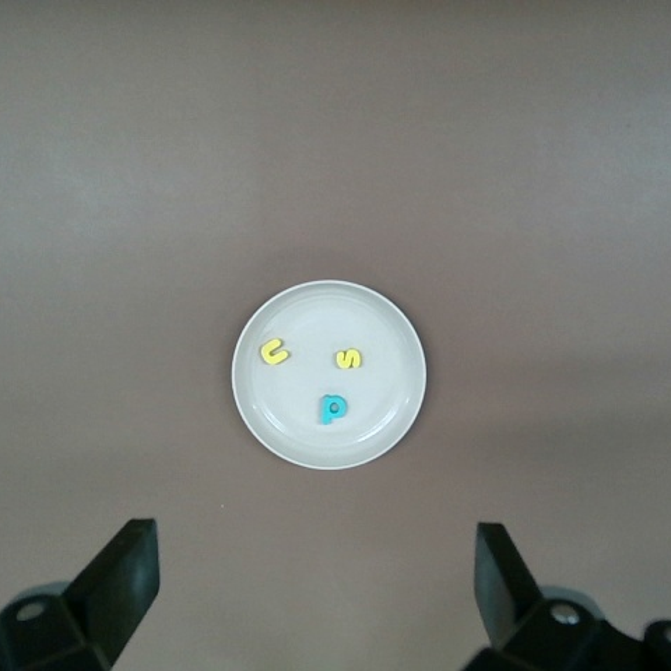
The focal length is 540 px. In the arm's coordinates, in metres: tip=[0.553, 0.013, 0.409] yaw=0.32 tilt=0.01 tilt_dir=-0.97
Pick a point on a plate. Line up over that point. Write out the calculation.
Plate: at (330, 357)
Where the gripper would land: (341, 345)
Gap right in the image ≈ -0.011 m
Gap up in the image ≈ -0.012 m
Image right, in the arm's axes = (cos(yaw), sin(yaw)) = (cos(0.32), sin(0.32)) = (0.949, 0.315)
Image up, in the arm's axes = (-sin(yaw), cos(yaw)) = (-0.315, 0.949)
Move = gap right · image right + gap up · image up = -0.011 · (0.949, 0.315) + (-0.012) · (-0.315, 0.949) = (-0.007, -0.015) m
Target = tip + move = (0.553, 0.013) + (-0.007, -0.015) = (0.546, -0.002) m
Length of the move = √((-0.007)² + (-0.015)²) = 0.017 m
Lined up already (within 0.02 m)? 0.017 < 0.02, so yes
